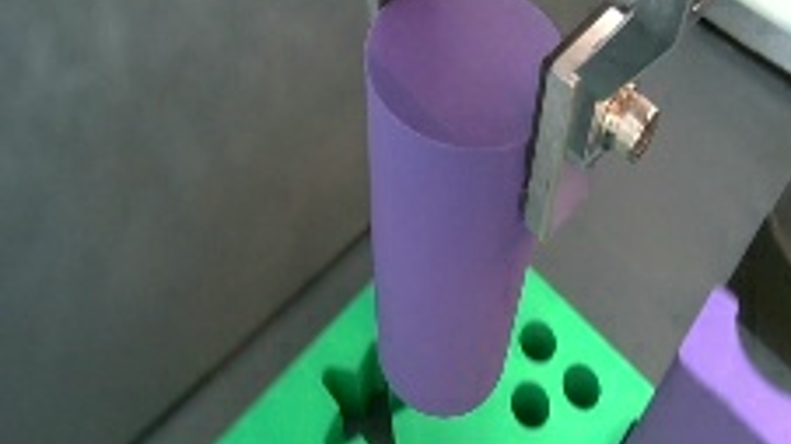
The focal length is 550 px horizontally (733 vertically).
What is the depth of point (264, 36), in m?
0.372
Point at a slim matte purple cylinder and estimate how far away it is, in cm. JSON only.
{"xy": [453, 64], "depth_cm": 13.8}
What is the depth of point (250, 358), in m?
0.372
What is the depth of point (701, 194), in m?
0.456
